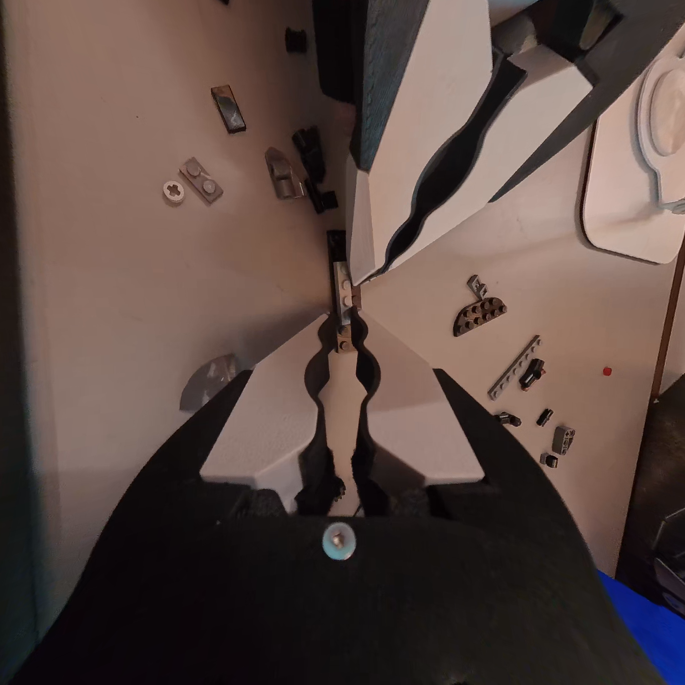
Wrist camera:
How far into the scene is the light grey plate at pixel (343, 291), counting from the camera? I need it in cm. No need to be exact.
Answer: 15cm.
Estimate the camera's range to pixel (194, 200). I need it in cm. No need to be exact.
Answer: 12cm.
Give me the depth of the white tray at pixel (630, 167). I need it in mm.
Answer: 239mm.
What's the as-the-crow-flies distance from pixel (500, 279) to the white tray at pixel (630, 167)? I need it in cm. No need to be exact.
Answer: 17cm.
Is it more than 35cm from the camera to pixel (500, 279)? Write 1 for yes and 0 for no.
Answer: 0
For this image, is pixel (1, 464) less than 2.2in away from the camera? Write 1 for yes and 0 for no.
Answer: 0
